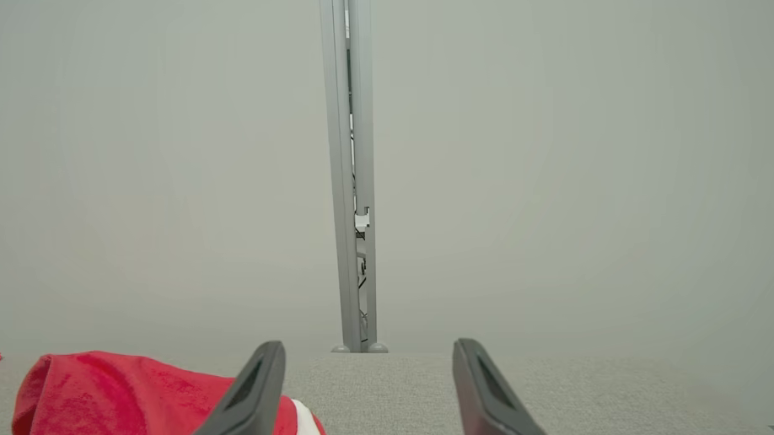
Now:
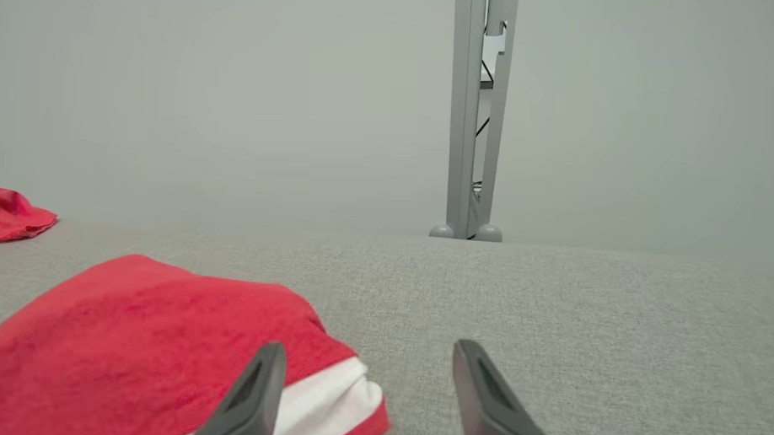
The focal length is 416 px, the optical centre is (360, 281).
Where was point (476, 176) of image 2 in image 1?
[363, 309]
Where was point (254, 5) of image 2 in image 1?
[187, 188]
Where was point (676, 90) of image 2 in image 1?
[485, 243]
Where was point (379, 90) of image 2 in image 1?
[284, 247]
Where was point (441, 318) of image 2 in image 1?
[323, 399]
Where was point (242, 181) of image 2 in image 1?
[168, 319]
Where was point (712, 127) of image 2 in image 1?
[514, 265]
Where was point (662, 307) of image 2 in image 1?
hidden
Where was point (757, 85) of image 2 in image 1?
[534, 238]
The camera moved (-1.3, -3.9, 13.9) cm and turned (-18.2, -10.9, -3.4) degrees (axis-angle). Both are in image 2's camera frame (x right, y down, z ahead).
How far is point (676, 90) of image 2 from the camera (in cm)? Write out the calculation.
Match in image 1: (485, 243)
Lens distortion: too large to triangulate
Estimated depth ~ 45.6 cm
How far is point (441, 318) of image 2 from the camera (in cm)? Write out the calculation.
Match in image 1: (323, 399)
Lens distortion: small
Corrected for the turn = (323, 399) rotated by (18.2, 10.9, 3.4) degrees = (400, 264)
Disparity in y = 264 - 318 = -54 px
Pixels from centre = 264 - 281 = -17 px
Depth = (focal length * move down - pixels from centre * move ahead) / disparity = (416 * (-3.9) - (-17) * 13.9) / (-54) = (-1622.4 - (-236.3)) / (-54) = -1386.1 / (-54) = 25.7 cm
